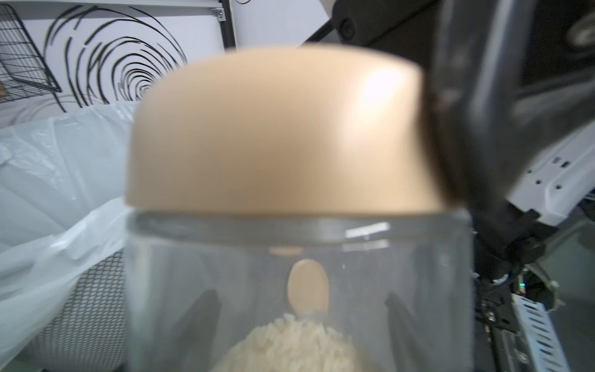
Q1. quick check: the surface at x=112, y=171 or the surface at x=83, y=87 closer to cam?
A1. the surface at x=112, y=171

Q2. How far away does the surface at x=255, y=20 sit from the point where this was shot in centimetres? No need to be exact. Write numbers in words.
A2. sixty-four centimetres

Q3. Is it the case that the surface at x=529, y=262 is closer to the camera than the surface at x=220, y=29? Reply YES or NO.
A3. YES

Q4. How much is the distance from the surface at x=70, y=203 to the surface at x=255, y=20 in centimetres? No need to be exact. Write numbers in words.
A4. sixty-five centimetres

